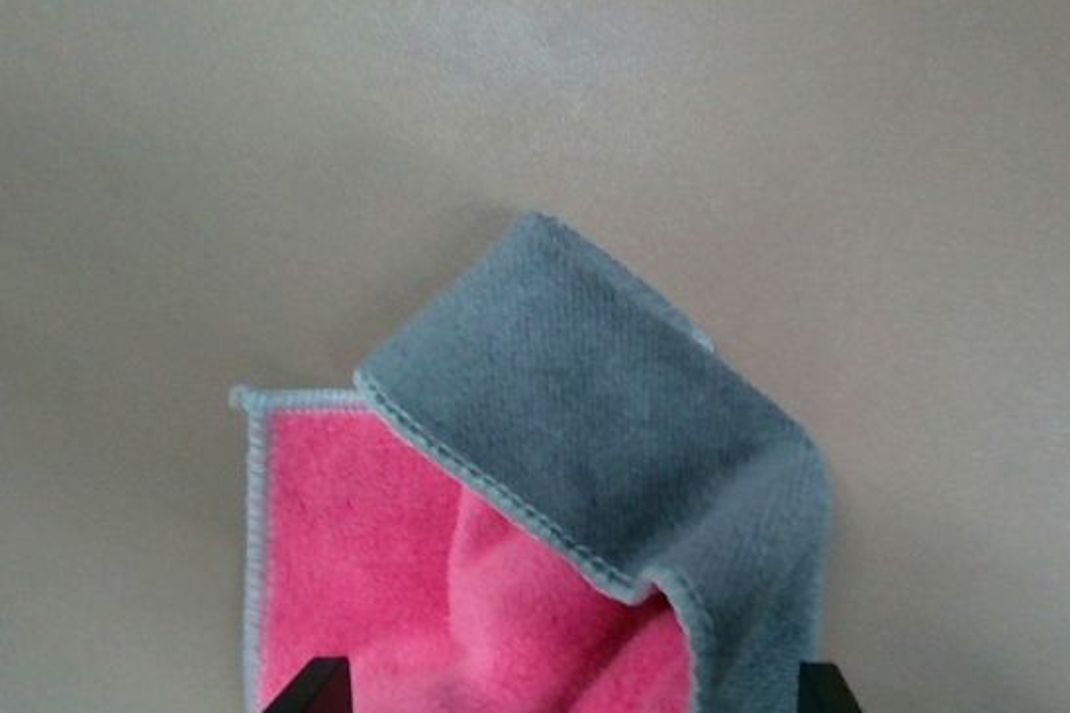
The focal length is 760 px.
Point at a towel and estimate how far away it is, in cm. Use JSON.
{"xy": [551, 527], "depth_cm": 17.8}
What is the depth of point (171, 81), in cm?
20.3
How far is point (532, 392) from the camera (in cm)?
17.5
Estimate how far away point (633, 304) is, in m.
0.18
